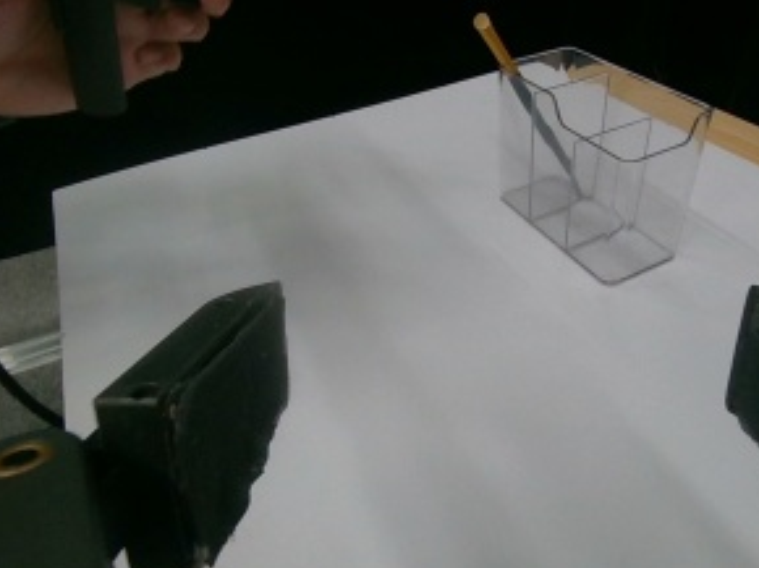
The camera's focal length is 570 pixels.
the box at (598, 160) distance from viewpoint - 31.1 cm
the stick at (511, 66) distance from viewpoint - 36.7 cm
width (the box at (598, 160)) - 13.5 cm
